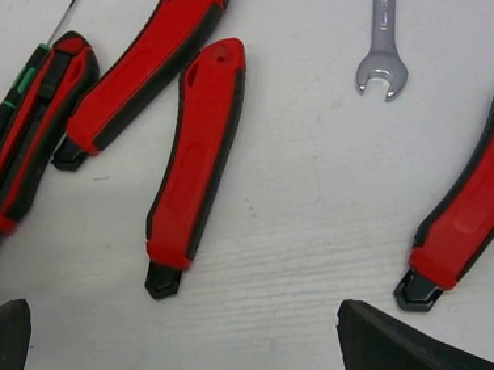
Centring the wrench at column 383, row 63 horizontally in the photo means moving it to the left.
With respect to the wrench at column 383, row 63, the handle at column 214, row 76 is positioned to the left in the frame.
